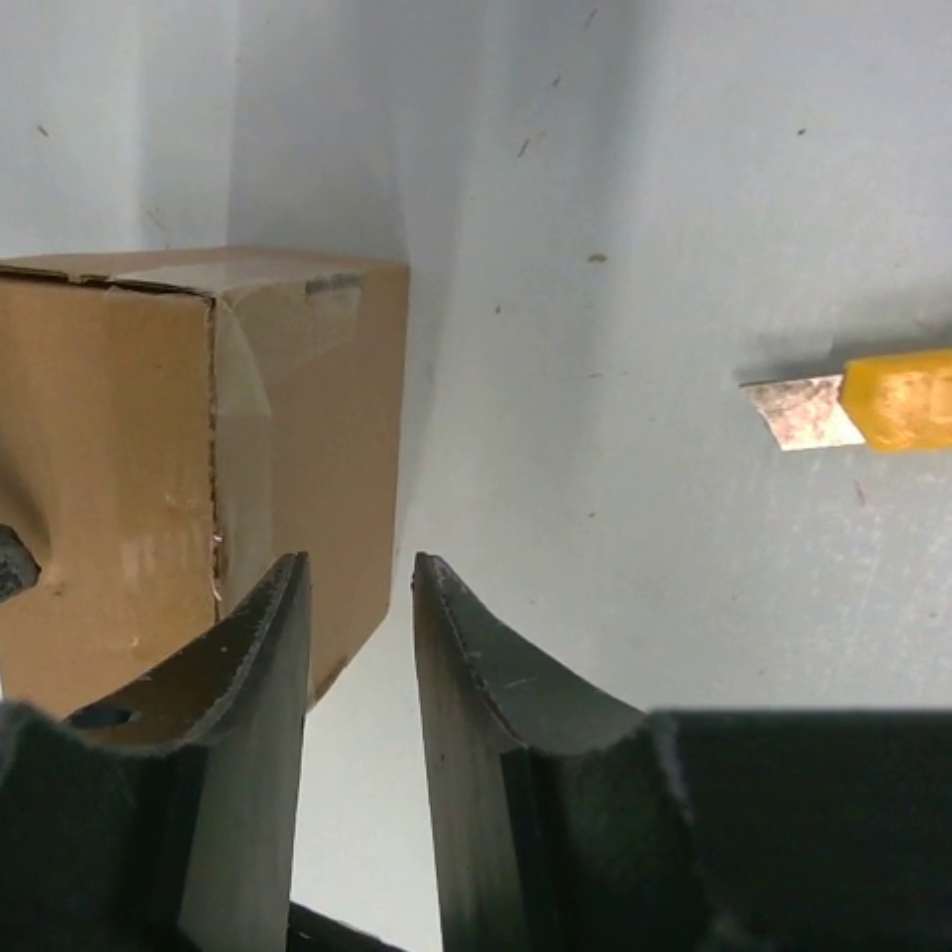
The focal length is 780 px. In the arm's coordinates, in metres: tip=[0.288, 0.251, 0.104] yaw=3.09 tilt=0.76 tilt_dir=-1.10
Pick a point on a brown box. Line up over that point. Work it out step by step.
Brown box: pixel (185, 411)
Spot straight below the gripper: (491, 471)
Error right in the image ≈ -0.026 m
Error up in the image ≈ 0.032 m
Image right, in the arm's axes = (cos(yaw), sin(yaw)) = (cos(3.09), sin(3.09)) = (-0.999, 0.052)
Image up, in the arm's axes = (-sin(yaw), cos(yaw)) = (-0.052, -0.999)
Move = error right × image right + error up × image up = -0.026 × (-0.999, 0.052) + 0.032 × (-0.052, -0.999) = (0.024, -0.033) m
Target = tip + move = (0.288, 0.251) + (0.024, -0.033) = (0.312, 0.218) m
Distance to move = √(0.024² + (-0.033)²) = 0.041 m
Lined up before the move (within 0.02 m)? 0.041 ≥ 0.02, so no
